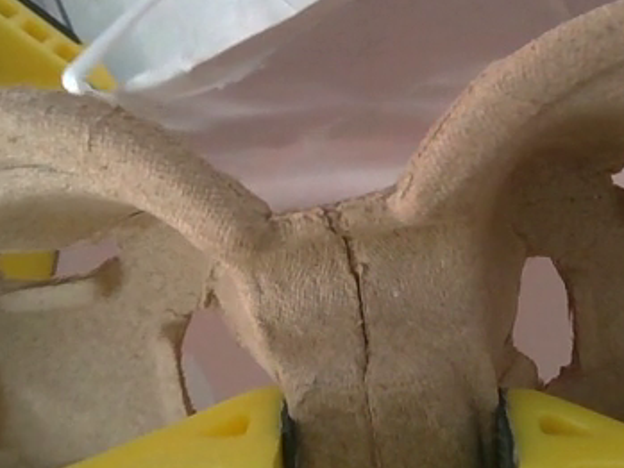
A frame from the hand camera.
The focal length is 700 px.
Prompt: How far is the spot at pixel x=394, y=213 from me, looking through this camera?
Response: 0.079 metres

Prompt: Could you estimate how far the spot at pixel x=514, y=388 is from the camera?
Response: 0.088 metres

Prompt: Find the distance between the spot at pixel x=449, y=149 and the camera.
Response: 0.075 metres

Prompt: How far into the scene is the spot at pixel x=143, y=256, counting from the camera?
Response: 0.108 metres

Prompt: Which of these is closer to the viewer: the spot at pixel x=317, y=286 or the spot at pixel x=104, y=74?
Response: the spot at pixel x=317, y=286

